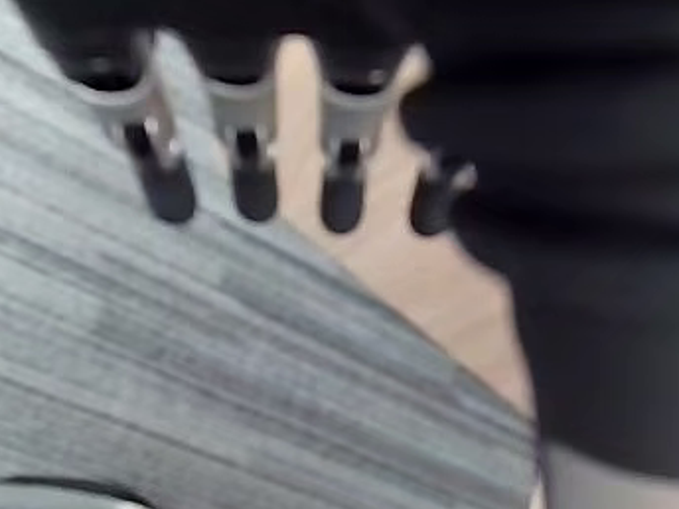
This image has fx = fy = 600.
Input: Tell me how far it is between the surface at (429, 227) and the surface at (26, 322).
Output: Approx. 0.359 meters.
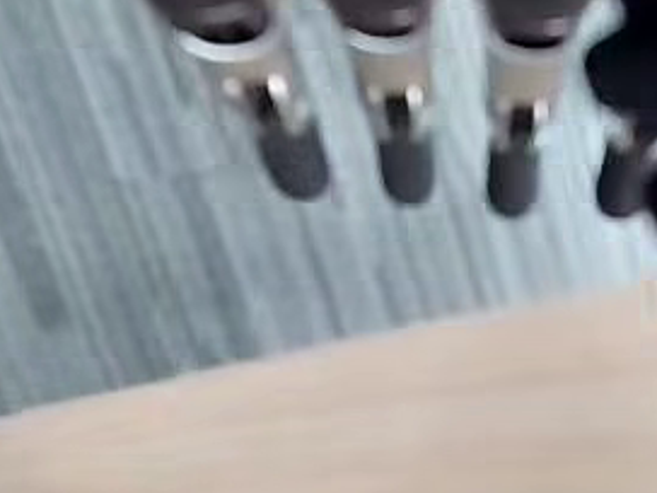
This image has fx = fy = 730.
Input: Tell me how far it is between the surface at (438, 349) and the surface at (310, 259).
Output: Approx. 0.698 meters.
